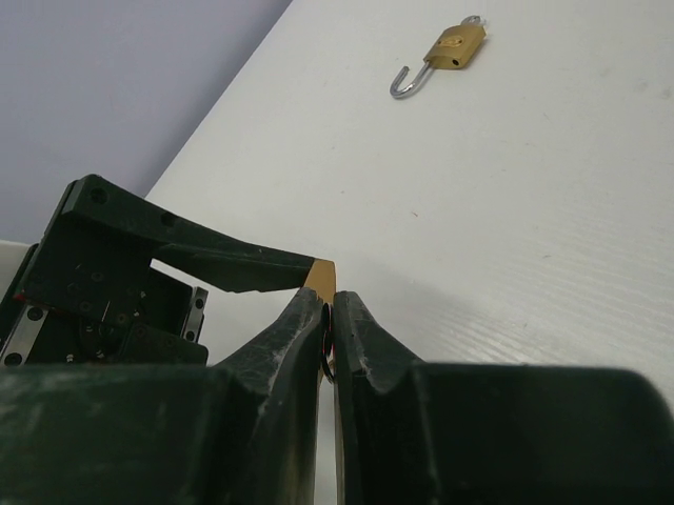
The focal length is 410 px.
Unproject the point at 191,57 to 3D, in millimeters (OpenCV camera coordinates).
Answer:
(-243, -325, 695)

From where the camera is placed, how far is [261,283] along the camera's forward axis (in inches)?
8.76

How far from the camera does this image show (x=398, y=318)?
0.29m

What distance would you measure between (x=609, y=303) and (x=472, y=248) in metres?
0.09

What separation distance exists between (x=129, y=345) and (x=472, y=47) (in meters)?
0.37

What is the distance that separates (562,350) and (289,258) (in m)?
0.16

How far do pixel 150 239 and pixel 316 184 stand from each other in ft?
0.82

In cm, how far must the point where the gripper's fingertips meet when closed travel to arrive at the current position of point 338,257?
21.0

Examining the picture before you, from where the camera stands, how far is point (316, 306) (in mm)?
128

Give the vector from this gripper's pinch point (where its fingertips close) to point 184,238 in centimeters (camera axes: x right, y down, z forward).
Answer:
(-7.0, -2.4, 5.1)

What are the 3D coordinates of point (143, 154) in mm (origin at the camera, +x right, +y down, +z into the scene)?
(-322, -161, 695)

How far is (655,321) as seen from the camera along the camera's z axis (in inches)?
8.18

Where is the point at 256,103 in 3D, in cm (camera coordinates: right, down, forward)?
(-11.6, -21.6, 61.2)

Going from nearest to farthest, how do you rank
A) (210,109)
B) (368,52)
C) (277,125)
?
1. (368,52)
2. (277,125)
3. (210,109)

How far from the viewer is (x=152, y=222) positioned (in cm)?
19.8

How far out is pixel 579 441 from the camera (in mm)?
31

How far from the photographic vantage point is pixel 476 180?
31.5 centimetres

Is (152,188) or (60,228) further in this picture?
(152,188)

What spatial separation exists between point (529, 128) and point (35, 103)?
64.8cm

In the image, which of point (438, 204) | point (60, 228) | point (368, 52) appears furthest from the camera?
point (368, 52)

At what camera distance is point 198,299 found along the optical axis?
0.807 ft

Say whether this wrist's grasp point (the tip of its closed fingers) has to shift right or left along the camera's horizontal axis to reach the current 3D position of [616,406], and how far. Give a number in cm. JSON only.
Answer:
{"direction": "right", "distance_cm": 2.5}

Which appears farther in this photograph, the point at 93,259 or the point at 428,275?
the point at 428,275

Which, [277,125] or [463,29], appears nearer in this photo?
[463,29]

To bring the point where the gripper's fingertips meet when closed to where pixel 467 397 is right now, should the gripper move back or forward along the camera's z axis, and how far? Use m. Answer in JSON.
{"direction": "back", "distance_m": 0.116}

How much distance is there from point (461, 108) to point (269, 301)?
24.4cm

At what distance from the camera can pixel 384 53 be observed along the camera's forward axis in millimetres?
479
